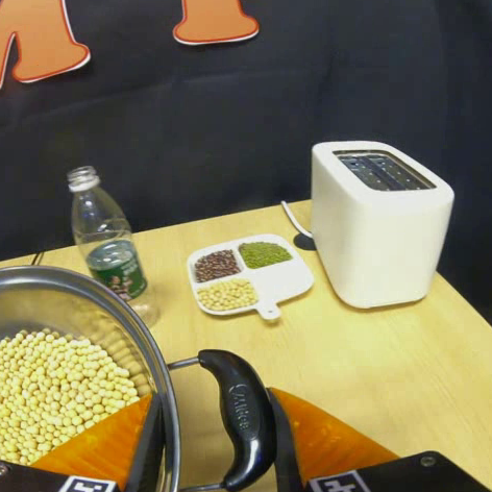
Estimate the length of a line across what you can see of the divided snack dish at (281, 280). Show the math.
Physical size: about 15.5 cm
Edge pixels: (193, 295), (305, 265)
Apparent size = sqrt((305 - 193)^2 + (295 - 265)^2) = 116 px
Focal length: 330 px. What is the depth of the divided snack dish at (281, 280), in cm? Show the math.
Distance = focal length * physical size / apparent size = 330 * 15.5 / 116 = 44.1 cm
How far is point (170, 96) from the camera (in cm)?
57.2
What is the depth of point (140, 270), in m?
0.37
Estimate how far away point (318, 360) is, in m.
0.31
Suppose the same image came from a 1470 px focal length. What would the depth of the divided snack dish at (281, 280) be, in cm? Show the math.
Distance = focal length * physical size / apparent size = 1470 * 15.5 / 116 = 196.4 cm
